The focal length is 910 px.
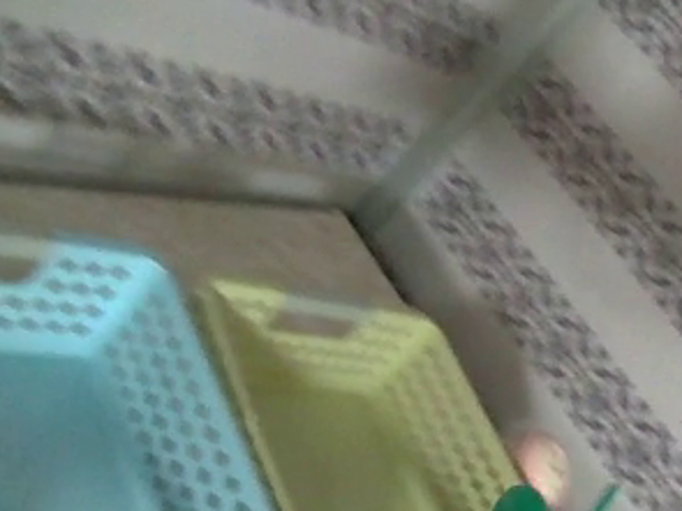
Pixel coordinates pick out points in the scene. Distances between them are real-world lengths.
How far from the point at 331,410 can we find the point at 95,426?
190 mm

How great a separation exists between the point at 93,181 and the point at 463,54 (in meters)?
0.35

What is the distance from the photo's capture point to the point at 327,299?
0.61 metres

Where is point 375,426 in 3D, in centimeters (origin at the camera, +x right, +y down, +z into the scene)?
(2.7, 12.9, 68.8)

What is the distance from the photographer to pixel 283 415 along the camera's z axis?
0.63 m

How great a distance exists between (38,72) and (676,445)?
571 millimetres

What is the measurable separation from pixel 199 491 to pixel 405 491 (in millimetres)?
217

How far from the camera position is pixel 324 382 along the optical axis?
0.67 meters

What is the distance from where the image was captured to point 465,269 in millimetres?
892

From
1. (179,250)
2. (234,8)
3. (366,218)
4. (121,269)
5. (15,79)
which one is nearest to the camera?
(121,269)

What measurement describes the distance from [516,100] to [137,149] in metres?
0.36

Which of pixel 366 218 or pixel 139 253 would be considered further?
pixel 366 218

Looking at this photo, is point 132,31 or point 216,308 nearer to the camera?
point 216,308

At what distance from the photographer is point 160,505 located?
0.50m

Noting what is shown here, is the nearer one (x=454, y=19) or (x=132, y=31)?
(x=132, y=31)

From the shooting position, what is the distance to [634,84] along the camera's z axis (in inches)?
30.89

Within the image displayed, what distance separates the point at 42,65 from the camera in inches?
24.06

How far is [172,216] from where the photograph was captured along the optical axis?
72.7cm

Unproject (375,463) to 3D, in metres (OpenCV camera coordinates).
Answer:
(0.026, 0.150, 0.655)

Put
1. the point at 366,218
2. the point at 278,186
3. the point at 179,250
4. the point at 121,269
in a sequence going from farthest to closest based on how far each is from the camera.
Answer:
the point at 366,218
the point at 278,186
the point at 179,250
the point at 121,269

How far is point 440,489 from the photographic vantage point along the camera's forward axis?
0.64 metres

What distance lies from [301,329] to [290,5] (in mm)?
240

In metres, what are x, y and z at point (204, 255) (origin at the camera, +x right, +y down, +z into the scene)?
(-0.102, 0.001, 0.718)
